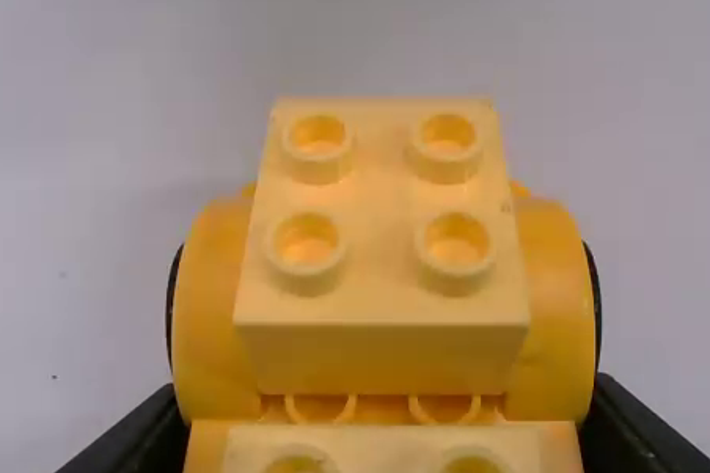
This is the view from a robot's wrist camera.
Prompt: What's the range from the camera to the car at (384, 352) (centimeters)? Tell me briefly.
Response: The z-distance from the camera to the car at (384, 352) is 6.7 centimetres.

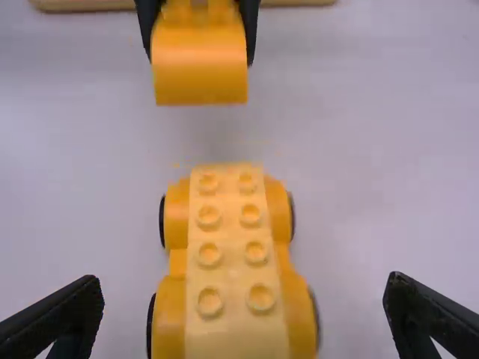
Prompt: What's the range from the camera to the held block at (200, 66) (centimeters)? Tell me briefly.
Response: The z-distance from the camera to the held block at (200, 66) is 9.9 centimetres.

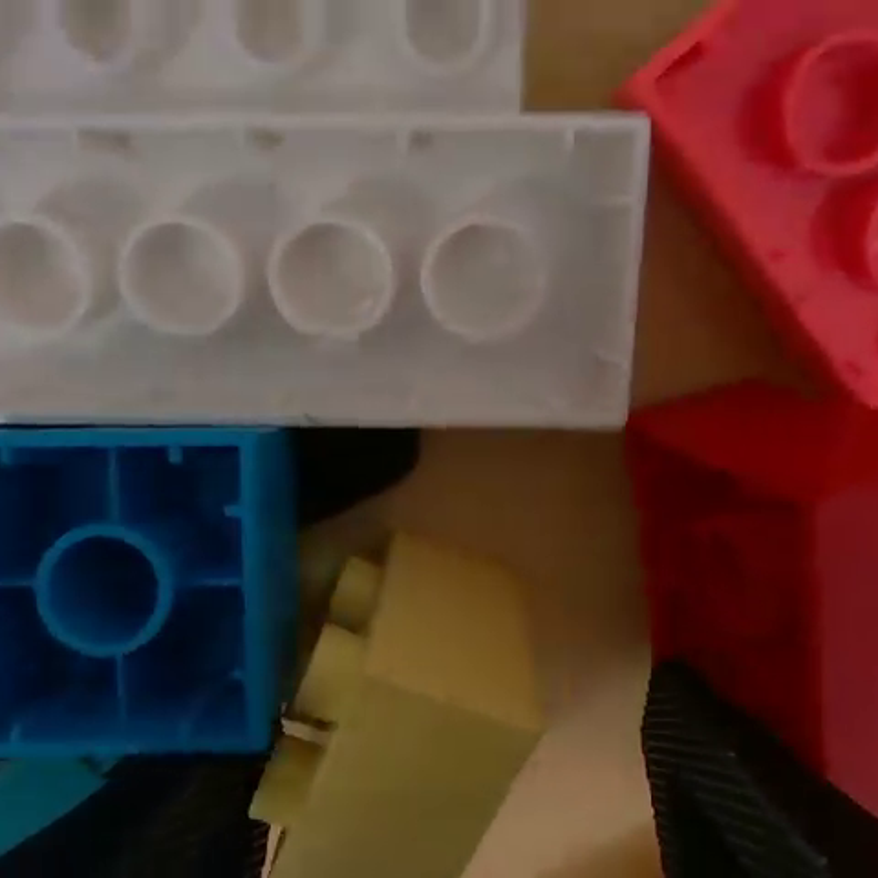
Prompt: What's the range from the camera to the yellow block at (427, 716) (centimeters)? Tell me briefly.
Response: The z-distance from the camera to the yellow block at (427, 716) is 6.9 centimetres.

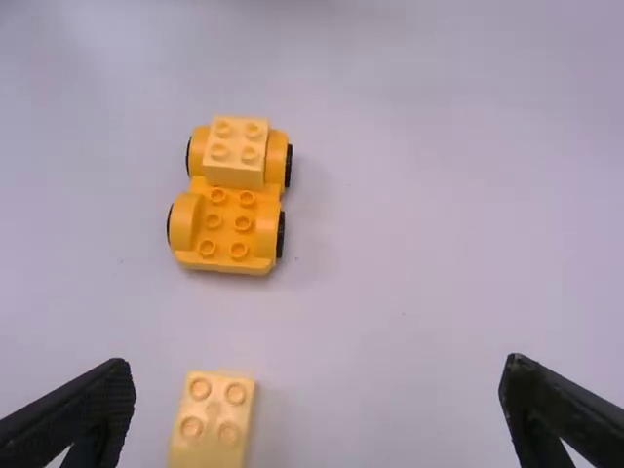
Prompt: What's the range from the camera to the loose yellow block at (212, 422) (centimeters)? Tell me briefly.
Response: The z-distance from the camera to the loose yellow block at (212, 422) is 16.4 centimetres.

